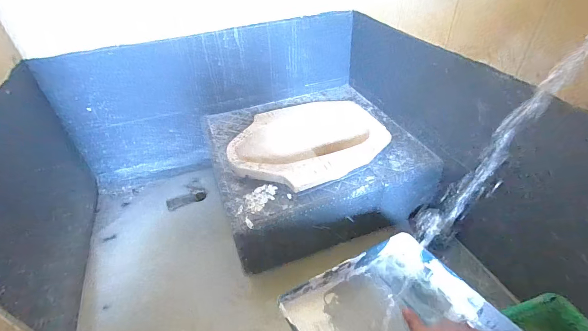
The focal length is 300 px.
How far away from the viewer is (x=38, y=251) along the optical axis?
715 mm

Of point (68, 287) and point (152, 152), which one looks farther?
point (152, 152)

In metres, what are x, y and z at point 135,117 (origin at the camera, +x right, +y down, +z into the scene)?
(-0.590, -0.177, 1.129)

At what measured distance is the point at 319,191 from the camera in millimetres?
828

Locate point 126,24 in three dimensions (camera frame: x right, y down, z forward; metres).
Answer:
(-0.949, -0.800, 1.724)

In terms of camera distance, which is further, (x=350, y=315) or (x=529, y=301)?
(x=529, y=301)

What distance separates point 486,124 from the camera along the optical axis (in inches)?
28.50

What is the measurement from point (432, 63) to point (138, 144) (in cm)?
105.9

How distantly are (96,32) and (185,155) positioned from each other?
0.910 metres

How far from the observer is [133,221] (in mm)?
1076

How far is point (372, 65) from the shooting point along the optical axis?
1.108m

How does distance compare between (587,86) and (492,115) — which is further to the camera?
(492,115)

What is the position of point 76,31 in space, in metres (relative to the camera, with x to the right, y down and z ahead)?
(-1.076, -0.660, 1.498)

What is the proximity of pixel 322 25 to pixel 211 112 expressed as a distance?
1.768ft

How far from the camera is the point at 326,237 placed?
0.852 meters

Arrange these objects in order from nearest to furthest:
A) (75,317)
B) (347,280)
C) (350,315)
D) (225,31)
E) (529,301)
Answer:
(350,315) < (347,280) < (529,301) < (75,317) < (225,31)

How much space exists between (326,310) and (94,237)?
0.872 m

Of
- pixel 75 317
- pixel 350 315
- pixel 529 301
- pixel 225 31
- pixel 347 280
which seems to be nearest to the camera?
pixel 350 315

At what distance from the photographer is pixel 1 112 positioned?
0.713 m

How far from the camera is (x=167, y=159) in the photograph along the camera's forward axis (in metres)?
1.232

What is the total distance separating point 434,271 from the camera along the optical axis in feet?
2.083

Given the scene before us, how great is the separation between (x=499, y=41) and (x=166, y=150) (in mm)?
1124

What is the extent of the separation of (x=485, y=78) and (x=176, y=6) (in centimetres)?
177.3
